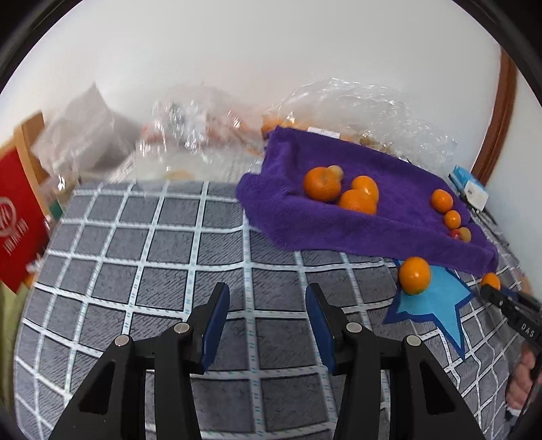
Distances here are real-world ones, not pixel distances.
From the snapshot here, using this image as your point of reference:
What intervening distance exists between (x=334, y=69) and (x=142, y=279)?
0.481 meters

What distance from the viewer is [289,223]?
6.11 inches

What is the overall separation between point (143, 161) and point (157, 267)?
0.468 ft

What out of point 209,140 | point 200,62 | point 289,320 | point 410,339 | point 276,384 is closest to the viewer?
point 410,339

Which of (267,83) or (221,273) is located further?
(267,83)

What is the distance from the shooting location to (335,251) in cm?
17.6

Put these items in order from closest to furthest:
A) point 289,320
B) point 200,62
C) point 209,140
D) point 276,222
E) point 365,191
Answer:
point 289,320 < point 276,222 < point 365,191 < point 209,140 < point 200,62

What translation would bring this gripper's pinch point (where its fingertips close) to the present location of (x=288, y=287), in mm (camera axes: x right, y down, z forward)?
(15, 3, 16)

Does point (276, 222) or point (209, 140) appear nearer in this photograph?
point (276, 222)

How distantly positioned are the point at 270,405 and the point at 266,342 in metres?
0.041

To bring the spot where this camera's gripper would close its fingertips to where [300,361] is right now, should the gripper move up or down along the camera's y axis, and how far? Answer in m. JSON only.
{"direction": "down", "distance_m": 0.042}

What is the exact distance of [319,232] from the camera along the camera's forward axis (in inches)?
6.38

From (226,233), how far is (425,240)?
0.189 m

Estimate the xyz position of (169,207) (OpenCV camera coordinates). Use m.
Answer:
(-0.093, -0.026, 0.181)

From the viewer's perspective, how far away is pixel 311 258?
0.554ft

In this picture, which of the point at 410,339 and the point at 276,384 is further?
the point at 276,384

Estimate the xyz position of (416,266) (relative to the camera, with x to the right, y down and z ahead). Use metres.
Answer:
(0.126, 0.027, 0.142)

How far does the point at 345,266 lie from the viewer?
0.166 m

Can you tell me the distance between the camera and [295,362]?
108mm

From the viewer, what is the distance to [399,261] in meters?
0.176

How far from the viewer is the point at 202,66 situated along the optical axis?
0.310 m

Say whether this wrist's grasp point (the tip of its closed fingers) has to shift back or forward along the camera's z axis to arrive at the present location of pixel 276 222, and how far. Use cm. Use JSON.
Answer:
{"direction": "forward", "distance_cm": 2.4}

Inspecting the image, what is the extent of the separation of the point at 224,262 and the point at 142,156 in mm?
172

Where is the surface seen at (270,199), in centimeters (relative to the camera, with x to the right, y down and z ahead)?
(0.2, -2.6, 15.1)

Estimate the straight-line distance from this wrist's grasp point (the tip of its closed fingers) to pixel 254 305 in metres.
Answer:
0.015

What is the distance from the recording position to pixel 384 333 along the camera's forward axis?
0.409 feet

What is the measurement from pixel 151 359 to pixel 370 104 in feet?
1.623
